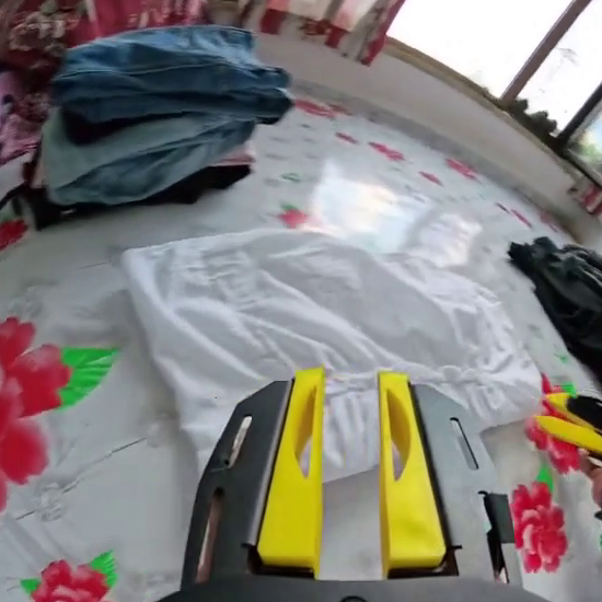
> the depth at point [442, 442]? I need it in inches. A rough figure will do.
3 in
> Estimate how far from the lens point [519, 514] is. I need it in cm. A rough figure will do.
22 cm
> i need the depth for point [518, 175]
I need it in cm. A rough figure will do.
151 cm
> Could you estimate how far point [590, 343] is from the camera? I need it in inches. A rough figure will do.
19 in
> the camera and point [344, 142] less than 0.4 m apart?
no
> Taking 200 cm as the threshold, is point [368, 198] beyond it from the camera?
no
